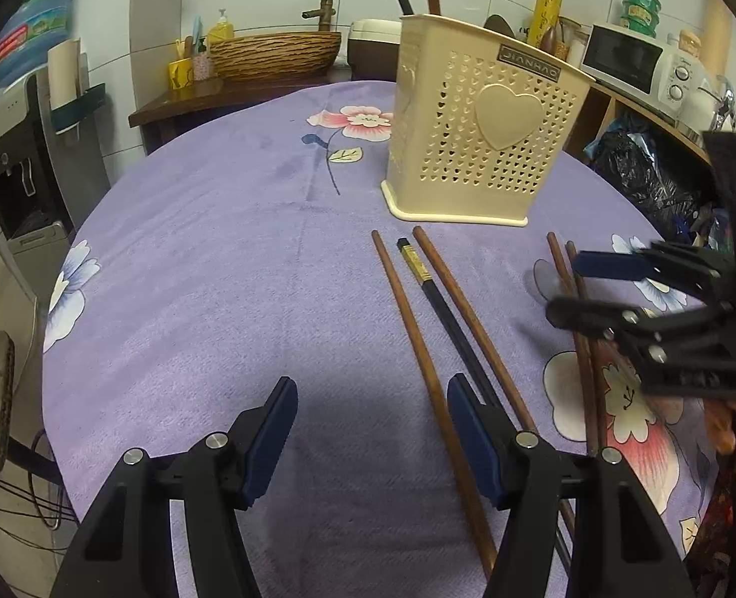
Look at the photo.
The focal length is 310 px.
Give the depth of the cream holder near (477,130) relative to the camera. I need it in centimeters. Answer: 17.5 centimeters
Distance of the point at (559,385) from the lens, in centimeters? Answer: 14.8 centimeters
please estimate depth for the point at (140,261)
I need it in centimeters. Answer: 17.4 centimeters
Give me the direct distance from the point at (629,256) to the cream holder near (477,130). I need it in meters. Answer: 0.130 meters
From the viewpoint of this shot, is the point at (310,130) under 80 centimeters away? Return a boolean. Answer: True
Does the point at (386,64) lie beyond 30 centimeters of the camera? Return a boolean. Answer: True
